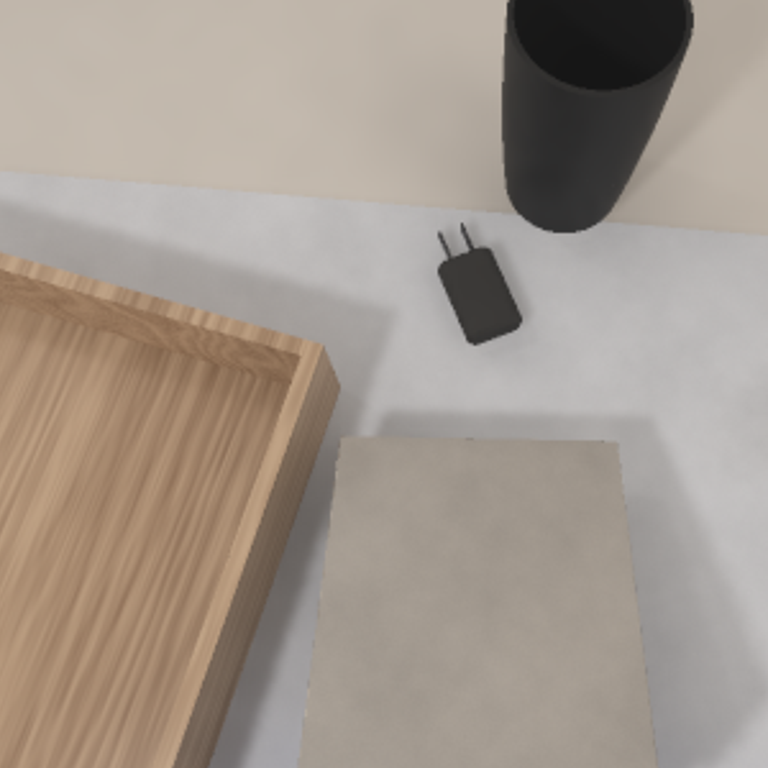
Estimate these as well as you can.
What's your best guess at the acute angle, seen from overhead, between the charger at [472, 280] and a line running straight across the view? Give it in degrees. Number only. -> 69
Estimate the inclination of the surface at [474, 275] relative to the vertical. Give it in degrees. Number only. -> 90
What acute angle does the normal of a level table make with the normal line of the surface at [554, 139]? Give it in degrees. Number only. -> 88
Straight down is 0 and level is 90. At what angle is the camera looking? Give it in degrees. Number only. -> 19
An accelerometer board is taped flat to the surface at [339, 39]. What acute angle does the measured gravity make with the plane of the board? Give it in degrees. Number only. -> 90
